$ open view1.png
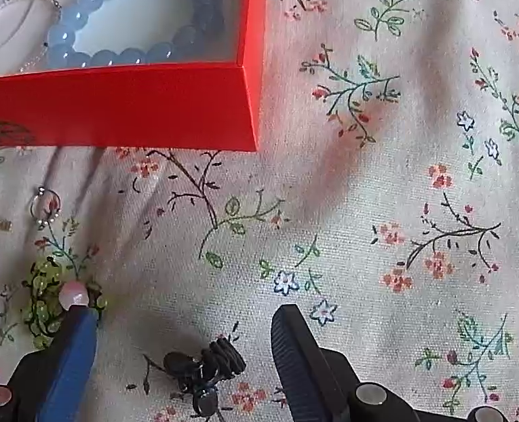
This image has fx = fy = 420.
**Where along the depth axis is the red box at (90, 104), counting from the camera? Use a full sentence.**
The red box at (90, 104) is at a depth of 13.9 centimeters.

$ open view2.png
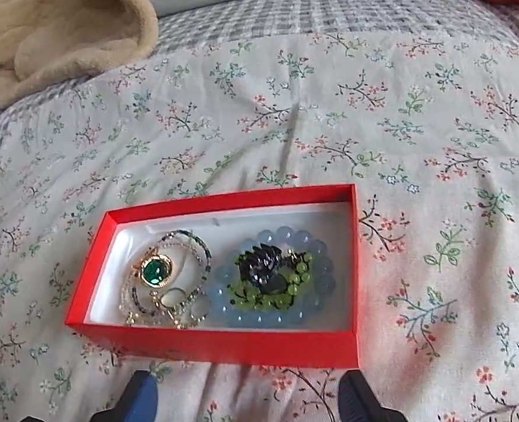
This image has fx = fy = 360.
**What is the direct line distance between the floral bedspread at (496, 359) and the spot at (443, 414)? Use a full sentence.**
The Euclidean distance from the floral bedspread at (496, 359) to the spot at (443, 414) measures 4.7 centimeters.

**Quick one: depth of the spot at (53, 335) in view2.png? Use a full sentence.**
The range from the camera to the spot at (53, 335) in view2.png is 25.1 centimeters.

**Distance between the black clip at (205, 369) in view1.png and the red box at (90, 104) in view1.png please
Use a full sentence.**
The red box at (90, 104) in view1.png lies at a distance from the black clip at (205, 369) in view1.png of about 10.1 centimeters.

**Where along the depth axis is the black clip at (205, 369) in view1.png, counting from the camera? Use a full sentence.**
The estimated depth of the black clip at (205, 369) in view1.png from the camera is 12.6 centimeters.

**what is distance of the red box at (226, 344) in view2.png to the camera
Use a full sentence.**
The estimated depth of the red box at (226, 344) in view2.png from the camera is 18.1 centimeters.

